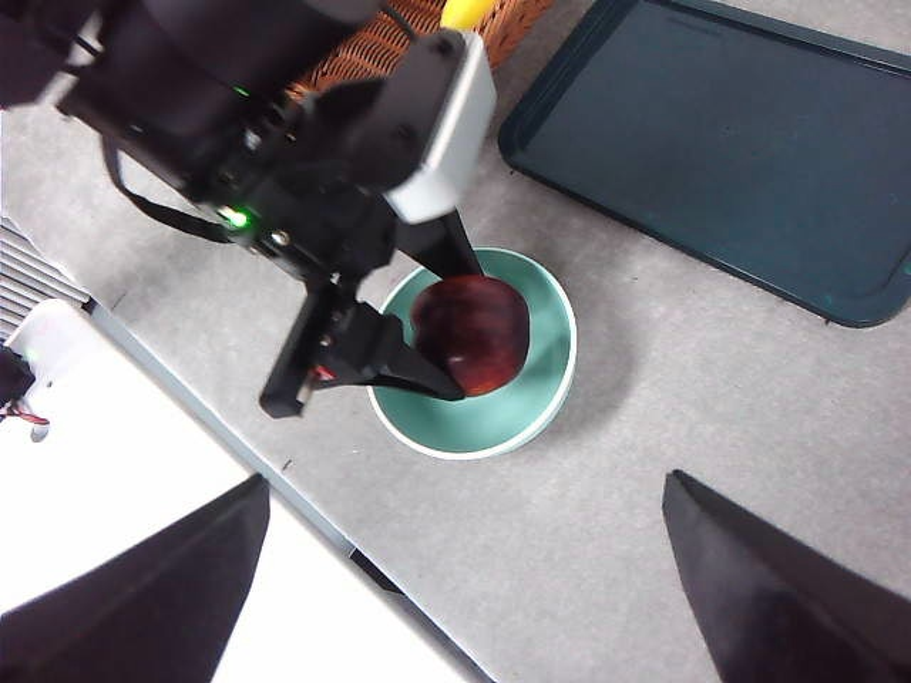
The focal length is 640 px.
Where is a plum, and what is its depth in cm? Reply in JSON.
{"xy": [470, 319], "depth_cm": 28.7}
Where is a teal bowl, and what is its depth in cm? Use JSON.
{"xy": [486, 426], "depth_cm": 35.5}
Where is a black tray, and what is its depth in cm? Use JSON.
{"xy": [745, 135], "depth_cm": 39.1}
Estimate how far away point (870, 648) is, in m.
0.068
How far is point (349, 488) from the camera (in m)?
0.394
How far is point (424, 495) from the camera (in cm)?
37.7
